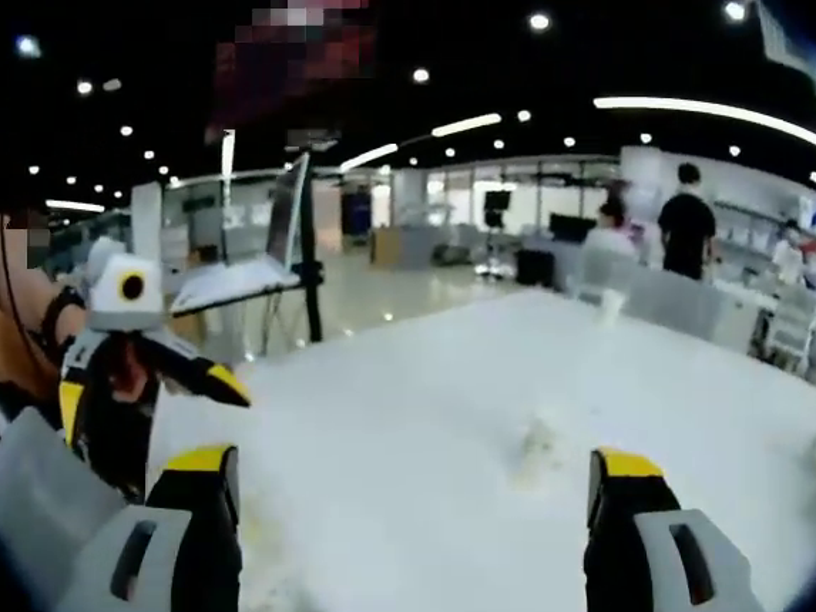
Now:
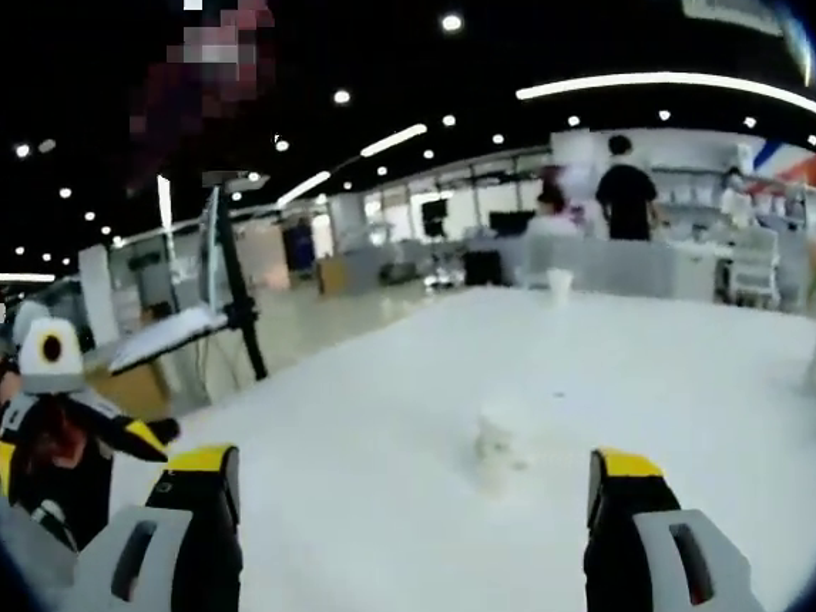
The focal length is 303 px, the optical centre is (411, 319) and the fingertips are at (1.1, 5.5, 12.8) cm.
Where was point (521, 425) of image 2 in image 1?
[562, 433]
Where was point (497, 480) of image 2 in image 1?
[530, 480]
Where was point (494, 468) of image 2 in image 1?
[532, 469]
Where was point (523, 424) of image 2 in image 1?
[563, 432]
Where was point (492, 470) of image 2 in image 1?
[529, 471]
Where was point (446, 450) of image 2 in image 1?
[489, 444]
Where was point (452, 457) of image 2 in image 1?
[489, 454]
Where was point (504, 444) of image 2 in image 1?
[547, 448]
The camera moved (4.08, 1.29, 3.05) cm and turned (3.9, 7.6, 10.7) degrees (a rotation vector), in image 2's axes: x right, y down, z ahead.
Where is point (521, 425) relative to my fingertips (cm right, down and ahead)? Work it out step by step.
Same point in image 1: (562, 433)
Lens distortion: too large to triangulate
Estimated depth ≈ 23.2 cm
Right of the camera ≈ 9.2 cm
Down from the camera ≈ 8.9 cm
From the fingertips = (right, down, depth) - fingertips = (9.2, 8.9, 23.2) - (1.1, 5.5, 12.8) = (8.1, 3.4, 10.4) cm
Between the fingers? no
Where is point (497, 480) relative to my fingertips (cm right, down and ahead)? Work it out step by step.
Same point in image 1: (530, 480)
Lens distortion: too large to triangulate
Estimated depth ≈ 25.2 cm
Right of the camera ≈ 8.2 cm
Down from the camera ≈ 15.4 cm
From the fingertips = (right, down, depth) - fingertips = (8.2, 15.4, 25.2) - (1.1, 5.5, 12.8) = (7.1, 9.9, 12.4) cm
Between the fingers? no
